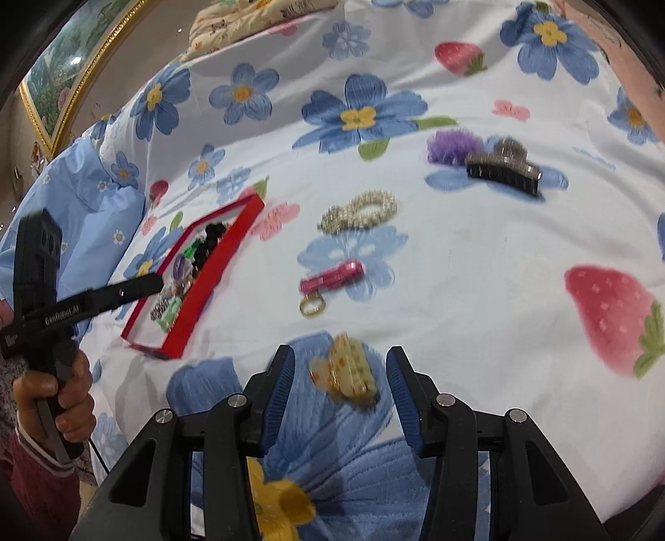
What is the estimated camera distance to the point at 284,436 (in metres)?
0.143

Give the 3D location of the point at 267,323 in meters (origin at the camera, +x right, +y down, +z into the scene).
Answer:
(-0.064, 0.035, 0.229)

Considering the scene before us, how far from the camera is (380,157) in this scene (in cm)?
33.7

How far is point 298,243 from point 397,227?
0.114 m

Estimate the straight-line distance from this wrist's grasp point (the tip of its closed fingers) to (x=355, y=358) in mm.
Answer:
20

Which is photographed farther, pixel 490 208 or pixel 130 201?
pixel 130 201

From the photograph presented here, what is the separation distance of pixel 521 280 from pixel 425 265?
8.0 cm

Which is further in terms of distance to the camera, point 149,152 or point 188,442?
point 149,152

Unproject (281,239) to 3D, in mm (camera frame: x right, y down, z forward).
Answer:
(-69, -57, 308)

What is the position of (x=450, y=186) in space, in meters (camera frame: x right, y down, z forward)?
(0.121, -0.107, 0.243)

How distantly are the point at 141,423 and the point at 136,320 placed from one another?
0.800 ft

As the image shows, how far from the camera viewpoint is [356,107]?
17.90 inches

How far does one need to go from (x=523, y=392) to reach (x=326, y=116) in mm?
581

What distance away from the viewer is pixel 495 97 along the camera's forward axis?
331mm

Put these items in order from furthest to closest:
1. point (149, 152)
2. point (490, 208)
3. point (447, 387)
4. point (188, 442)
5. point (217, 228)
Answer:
1. point (149, 152)
2. point (217, 228)
3. point (490, 208)
4. point (447, 387)
5. point (188, 442)

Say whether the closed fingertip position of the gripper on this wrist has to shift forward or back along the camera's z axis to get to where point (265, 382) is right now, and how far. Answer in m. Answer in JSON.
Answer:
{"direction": "back", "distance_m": 0.040}

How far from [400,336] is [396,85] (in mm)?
535

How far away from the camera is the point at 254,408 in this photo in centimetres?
7.4

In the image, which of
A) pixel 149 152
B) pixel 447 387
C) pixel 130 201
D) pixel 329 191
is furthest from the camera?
pixel 130 201

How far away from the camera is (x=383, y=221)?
0.252 m

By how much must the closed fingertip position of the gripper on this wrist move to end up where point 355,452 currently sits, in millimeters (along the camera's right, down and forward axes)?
(9, 56, -8)

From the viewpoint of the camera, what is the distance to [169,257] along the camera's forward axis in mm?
429

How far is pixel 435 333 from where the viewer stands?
0.158 meters

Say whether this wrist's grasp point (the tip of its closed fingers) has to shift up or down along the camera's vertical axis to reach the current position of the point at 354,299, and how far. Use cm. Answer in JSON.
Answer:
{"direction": "up", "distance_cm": 2.5}

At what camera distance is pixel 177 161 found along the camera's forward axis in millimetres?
581

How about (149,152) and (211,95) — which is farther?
(149,152)

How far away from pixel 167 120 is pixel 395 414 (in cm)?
80.9
